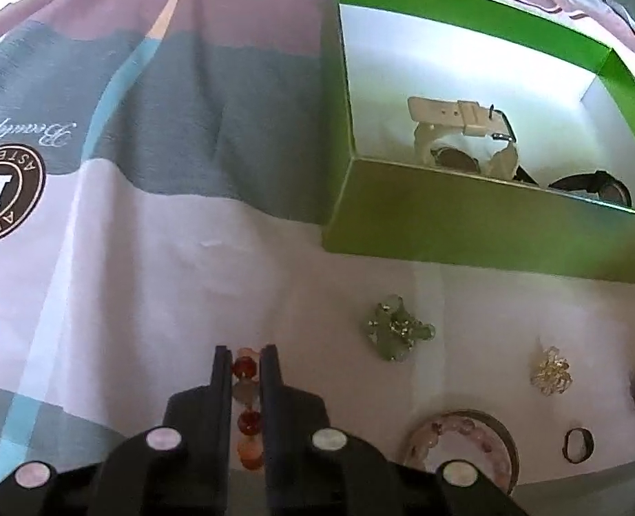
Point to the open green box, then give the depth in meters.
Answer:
(484, 226), 0.193 meters

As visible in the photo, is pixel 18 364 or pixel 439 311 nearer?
pixel 18 364

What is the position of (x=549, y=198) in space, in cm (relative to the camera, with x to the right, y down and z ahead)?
(10.6, -2.6, 17.1)

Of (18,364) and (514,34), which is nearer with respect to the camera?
(18,364)

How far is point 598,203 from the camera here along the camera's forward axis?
172 mm

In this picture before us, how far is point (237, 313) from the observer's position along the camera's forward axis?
0.633 ft

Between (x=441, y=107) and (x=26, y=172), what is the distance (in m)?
0.244

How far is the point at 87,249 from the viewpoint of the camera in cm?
17.8

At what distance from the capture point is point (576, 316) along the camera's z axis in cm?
22.4

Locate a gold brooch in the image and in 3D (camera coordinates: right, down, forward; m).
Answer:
(551,373), at (0.129, 0.061, 0.199)

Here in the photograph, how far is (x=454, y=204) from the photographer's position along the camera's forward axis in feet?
0.587

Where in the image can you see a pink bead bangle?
(463, 437)

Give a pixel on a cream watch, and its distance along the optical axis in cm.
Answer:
(456,123), 20.3 cm

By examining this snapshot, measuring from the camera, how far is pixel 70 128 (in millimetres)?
233

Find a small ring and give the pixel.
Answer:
(578, 444)

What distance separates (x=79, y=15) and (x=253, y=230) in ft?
0.903

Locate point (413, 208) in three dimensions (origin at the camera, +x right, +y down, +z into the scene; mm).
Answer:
(42, -21, 182)

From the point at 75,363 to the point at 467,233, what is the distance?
0.610 feet

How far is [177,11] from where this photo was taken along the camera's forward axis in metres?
0.312

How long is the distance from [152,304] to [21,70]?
232 millimetres

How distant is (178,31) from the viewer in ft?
0.968

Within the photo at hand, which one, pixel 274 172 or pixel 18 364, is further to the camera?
pixel 274 172
